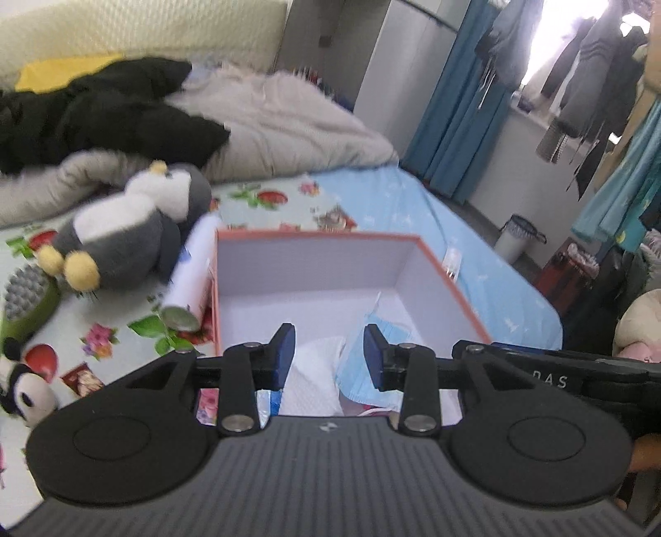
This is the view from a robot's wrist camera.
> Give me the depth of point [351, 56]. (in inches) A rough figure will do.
68
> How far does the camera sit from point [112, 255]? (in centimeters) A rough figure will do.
31
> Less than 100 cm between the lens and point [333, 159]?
yes
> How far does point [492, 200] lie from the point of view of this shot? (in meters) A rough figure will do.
2.15
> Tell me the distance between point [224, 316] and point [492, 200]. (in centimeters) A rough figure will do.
230
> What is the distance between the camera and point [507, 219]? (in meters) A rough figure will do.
2.08
